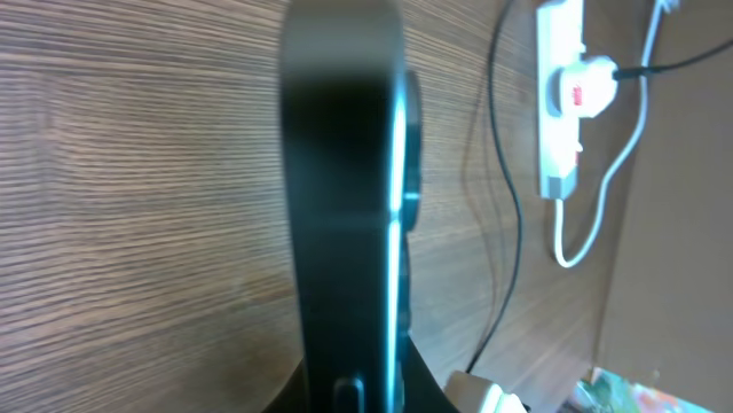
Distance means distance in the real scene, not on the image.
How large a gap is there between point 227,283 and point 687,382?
93.2 cm

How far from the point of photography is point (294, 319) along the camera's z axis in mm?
210

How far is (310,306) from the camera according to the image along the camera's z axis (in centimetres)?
5.4

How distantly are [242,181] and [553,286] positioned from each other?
490 mm

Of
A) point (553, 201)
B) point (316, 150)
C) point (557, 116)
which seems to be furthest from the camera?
point (553, 201)

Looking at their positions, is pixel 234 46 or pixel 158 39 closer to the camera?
pixel 158 39

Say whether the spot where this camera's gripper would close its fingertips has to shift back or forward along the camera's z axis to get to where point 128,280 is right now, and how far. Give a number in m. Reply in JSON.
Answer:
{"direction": "forward", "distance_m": 0.053}

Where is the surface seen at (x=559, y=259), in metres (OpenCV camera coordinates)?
(0.256, 0.069, 0.490)

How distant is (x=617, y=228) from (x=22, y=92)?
859 mm

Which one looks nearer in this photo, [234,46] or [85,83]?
[85,83]

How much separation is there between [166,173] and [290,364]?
127mm

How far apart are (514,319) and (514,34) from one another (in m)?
0.314

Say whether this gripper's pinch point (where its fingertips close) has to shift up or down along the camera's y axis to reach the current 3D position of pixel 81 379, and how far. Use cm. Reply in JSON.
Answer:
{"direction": "down", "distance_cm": 3.3}

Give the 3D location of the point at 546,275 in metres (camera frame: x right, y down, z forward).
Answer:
(0.241, 0.091, 0.495)

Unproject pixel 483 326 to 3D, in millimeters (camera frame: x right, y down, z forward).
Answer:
(122, 124, 386)

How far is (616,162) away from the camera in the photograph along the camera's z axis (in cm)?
63.1

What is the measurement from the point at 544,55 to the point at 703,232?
1.818 feet

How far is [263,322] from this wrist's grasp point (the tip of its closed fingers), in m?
0.118

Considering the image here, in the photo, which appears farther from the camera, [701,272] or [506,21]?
[701,272]

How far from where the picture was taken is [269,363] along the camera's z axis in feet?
0.669

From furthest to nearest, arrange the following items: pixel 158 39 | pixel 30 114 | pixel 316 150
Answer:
1. pixel 158 39
2. pixel 30 114
3. pixel 316 150

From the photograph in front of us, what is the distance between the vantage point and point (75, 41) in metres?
0.125

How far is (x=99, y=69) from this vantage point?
0.427ft

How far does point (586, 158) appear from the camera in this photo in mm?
520

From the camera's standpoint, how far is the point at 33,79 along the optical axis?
11.9cm

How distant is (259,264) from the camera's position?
0.618ft

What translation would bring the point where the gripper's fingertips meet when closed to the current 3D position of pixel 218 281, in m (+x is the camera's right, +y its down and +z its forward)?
(-0.069, 0.001, 0.080)
